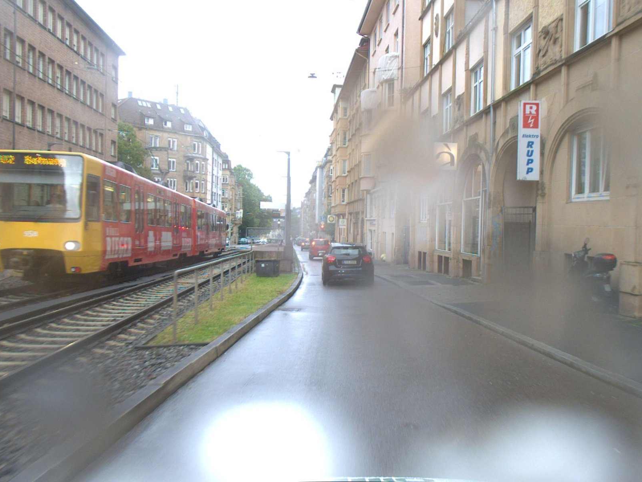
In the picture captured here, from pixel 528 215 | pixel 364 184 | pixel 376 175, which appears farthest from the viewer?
pixel 364 184

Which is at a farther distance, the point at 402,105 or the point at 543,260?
the point at 402,105

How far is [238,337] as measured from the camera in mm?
9749

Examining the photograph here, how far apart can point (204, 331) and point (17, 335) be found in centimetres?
286

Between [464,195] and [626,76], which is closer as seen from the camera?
[626,76]

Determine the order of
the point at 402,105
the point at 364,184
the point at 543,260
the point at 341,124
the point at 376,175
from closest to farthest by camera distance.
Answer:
the point at 543,260 < the point at 402,105 < the point at 376,175 < the point at 364,184 < the point at 341,124

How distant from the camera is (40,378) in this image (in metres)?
7.17

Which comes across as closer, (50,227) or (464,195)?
(50,227)

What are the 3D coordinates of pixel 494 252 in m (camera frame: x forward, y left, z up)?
(20.28, -5.50, -0.33)

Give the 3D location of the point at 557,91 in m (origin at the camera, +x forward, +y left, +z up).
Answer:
(15.68, -5.82, 3.50)

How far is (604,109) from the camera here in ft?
42.7

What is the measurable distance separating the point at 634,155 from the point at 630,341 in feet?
13.2

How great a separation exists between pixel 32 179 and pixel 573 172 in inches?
539

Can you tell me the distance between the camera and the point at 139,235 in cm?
2246

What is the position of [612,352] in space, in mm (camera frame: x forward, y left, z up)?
(8524, -3897, -1424)

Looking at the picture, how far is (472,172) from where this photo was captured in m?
24.9

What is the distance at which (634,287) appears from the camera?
1158 centimetres

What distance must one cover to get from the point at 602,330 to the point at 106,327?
850 cm

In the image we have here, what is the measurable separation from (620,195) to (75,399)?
10.6 m

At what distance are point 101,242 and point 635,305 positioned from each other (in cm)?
1344

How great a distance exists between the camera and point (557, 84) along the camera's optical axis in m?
15.7

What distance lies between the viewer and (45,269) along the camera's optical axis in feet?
55.9

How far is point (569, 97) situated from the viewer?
1495 cm
